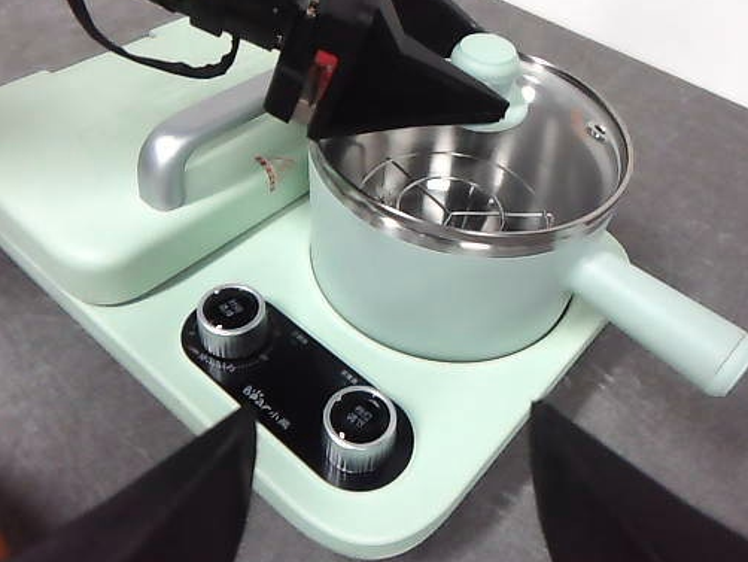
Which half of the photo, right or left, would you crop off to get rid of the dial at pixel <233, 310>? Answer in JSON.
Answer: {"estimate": "left"}
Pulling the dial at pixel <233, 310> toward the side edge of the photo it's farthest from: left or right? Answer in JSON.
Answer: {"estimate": "right"}
